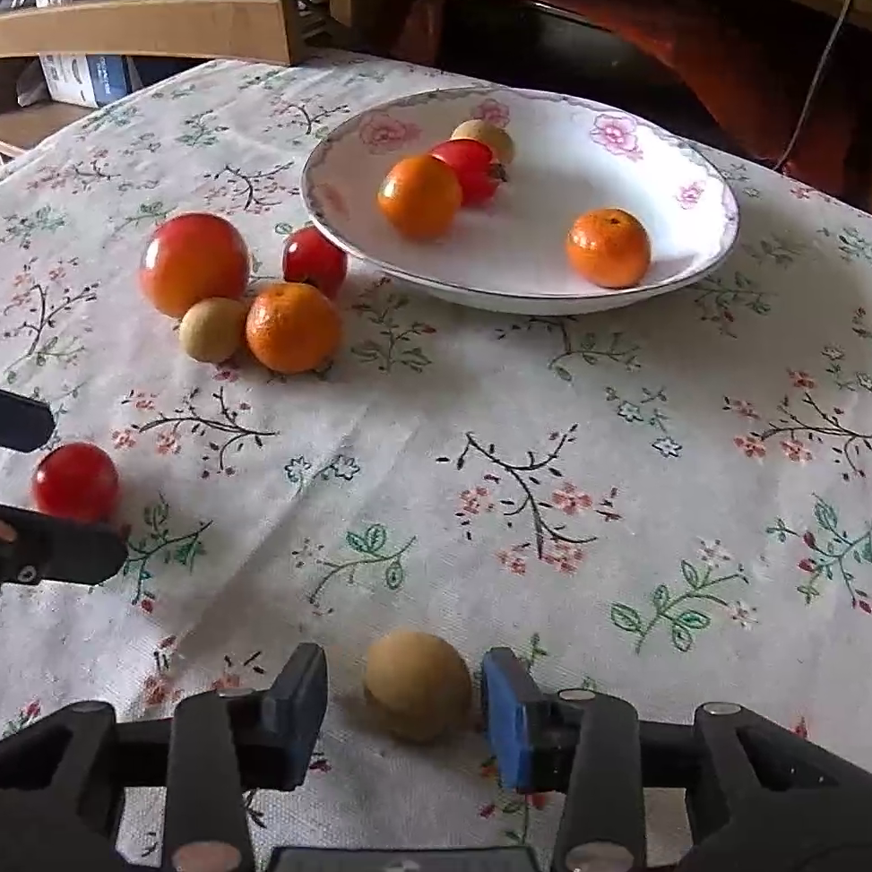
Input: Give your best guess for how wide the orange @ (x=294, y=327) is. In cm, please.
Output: roughly 3.2 centimeters
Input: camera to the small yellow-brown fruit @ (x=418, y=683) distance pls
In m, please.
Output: roughly 0.137 meters
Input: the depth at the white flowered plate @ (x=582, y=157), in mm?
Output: roughly 291 millimeters
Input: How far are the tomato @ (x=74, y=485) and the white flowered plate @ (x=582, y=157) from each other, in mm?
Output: roughly 273 millimeters
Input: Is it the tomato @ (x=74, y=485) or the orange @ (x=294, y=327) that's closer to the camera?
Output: the tomato
